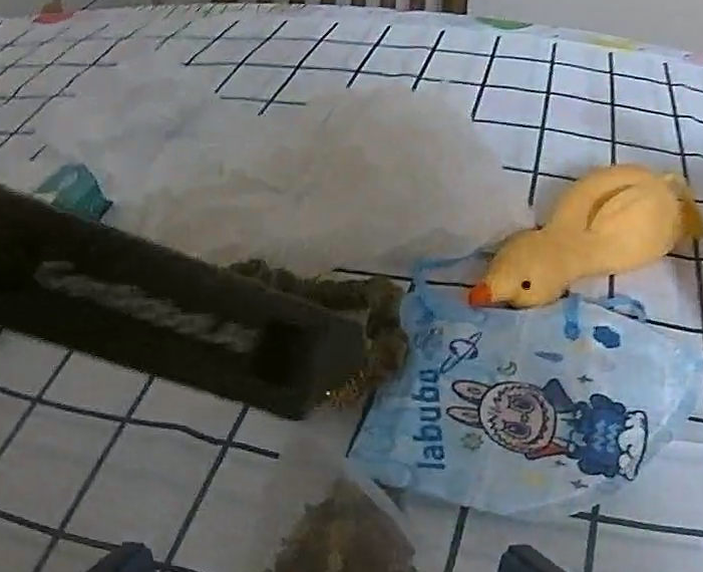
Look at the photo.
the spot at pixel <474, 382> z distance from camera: 9.4 inches
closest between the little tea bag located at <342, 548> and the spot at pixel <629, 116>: the little tea bag located at <342, 548>
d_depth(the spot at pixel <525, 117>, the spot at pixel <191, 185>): 3.1 inches
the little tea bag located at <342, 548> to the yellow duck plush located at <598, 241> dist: 6.5 inches
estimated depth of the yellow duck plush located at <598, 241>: 11.2 inches
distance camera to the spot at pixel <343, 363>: 4.9 inches
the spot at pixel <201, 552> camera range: 8.0 inches
